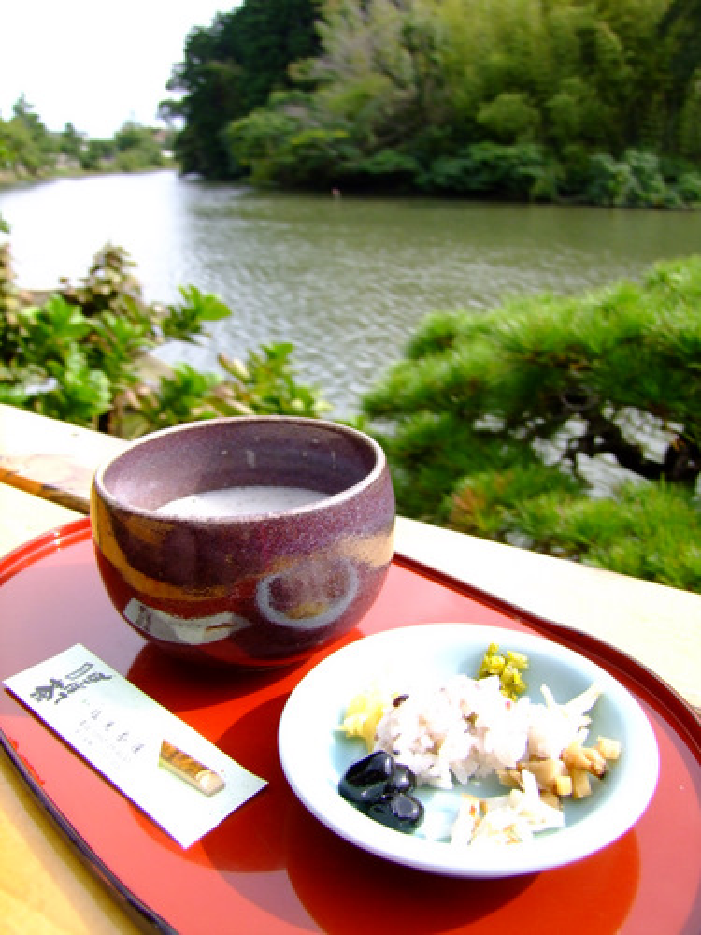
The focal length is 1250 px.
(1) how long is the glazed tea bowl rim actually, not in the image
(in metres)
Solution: 0.12 m
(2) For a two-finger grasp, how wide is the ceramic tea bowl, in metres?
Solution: 0.11 m
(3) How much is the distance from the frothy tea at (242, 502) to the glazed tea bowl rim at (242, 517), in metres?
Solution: 0.11 m
